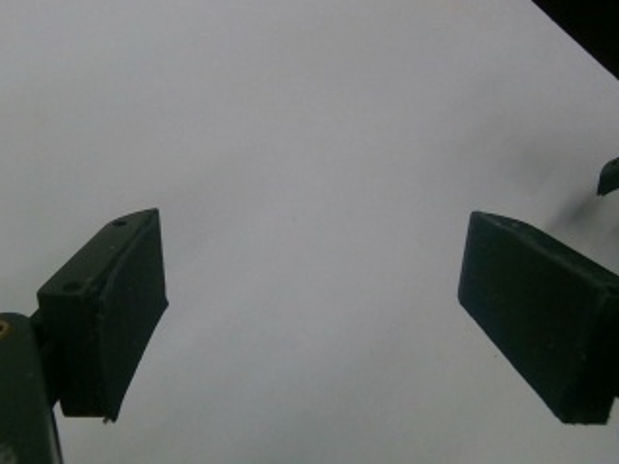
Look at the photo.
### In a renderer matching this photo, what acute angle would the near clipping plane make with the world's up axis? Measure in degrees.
57

